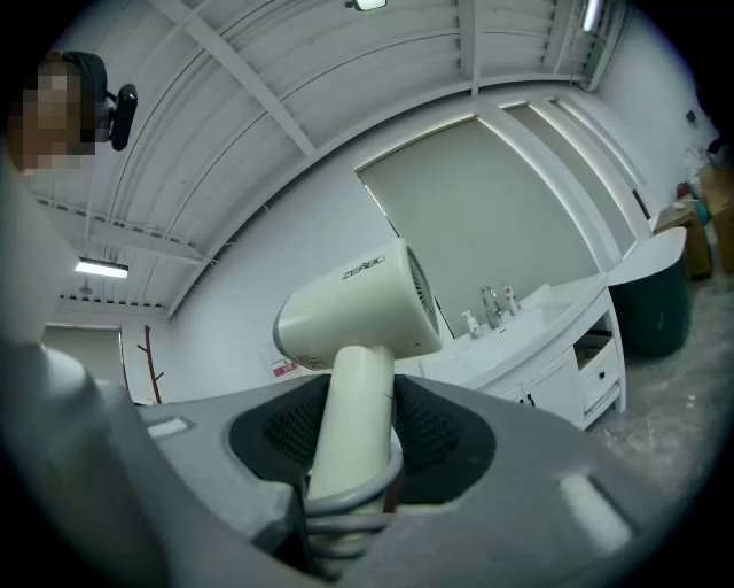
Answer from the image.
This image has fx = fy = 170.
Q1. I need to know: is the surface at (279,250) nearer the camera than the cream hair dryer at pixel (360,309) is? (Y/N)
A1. N

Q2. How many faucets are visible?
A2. Just one

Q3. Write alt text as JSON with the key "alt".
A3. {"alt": "Fisheye view of a cream hair dryer in front of a gripper, with a white sink counter and covered windows behind it."}

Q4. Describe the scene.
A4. A wide-angle view from a gripper shows a pale handheld appliance with its cord wrapped around the handle. Behind it is a white-walled room with a sink counter, covered windows and exposed ceiling beams. A person with a pixelated face is at the left edge, and boxes and a dark green bin are on the right.

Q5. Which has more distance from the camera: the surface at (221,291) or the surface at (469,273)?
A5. the surface at (221,291)

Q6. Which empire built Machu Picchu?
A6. The Inca Empire

